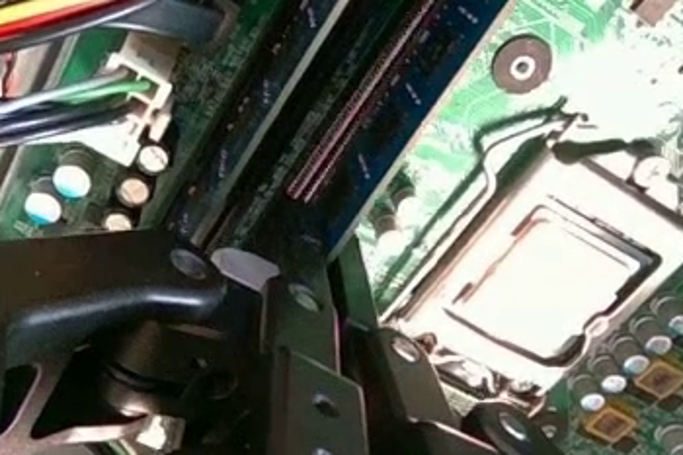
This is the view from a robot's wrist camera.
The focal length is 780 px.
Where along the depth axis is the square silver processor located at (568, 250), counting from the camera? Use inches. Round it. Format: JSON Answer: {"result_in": 7}
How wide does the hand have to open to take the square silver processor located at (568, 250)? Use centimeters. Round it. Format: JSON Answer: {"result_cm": 6}
